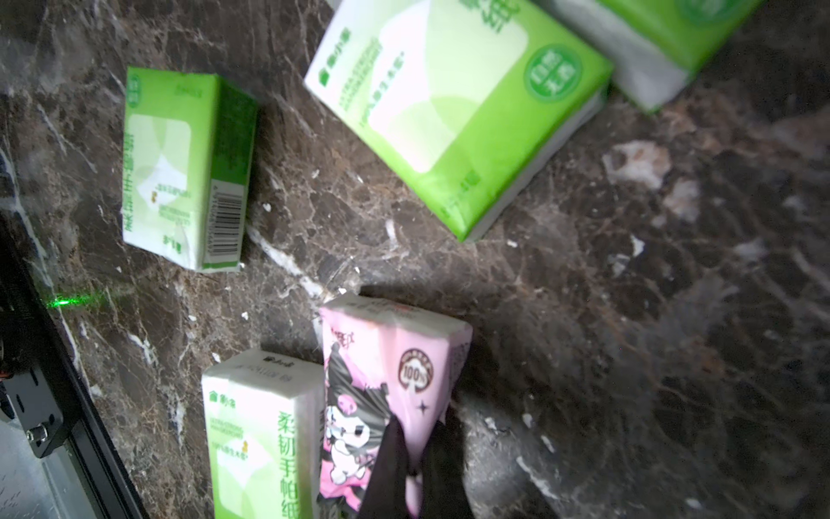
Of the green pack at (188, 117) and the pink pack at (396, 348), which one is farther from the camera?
green pack
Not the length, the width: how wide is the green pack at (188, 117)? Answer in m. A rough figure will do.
0.05
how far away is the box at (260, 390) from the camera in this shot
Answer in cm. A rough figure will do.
11
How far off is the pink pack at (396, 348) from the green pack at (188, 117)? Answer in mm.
115
